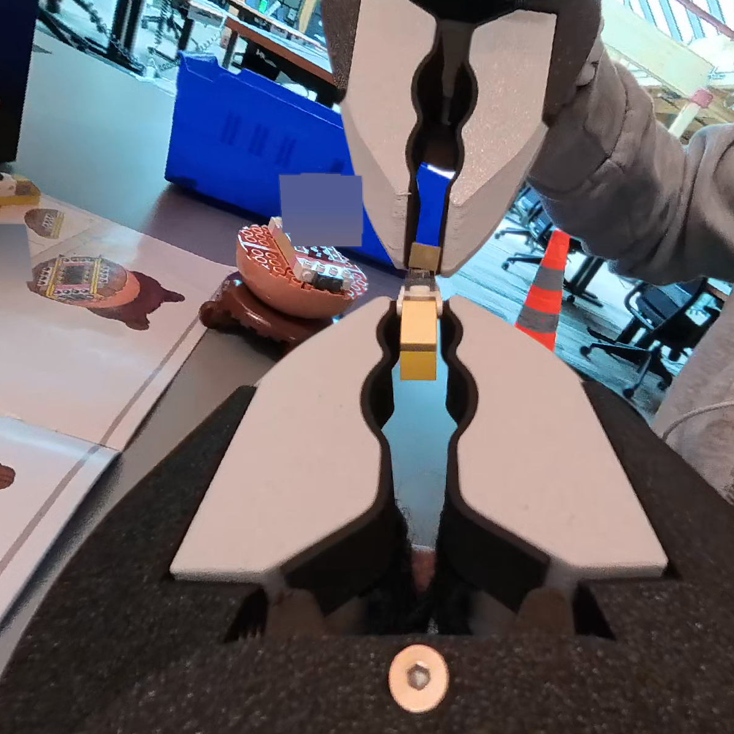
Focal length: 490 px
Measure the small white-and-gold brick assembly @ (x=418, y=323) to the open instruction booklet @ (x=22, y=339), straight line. Approximately 20 centimetres.
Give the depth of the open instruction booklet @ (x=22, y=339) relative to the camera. Approximately 23 centimetres.
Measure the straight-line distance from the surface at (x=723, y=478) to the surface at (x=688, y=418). Approximately 4 centimetres.
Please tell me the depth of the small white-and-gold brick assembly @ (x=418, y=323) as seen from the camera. Approximately 12 centimetres.
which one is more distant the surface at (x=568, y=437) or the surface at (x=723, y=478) The surface at (x=723, y=478).
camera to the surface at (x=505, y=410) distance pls Approximately 9 centimetres.
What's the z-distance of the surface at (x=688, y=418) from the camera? Approximately 24 centimetres.
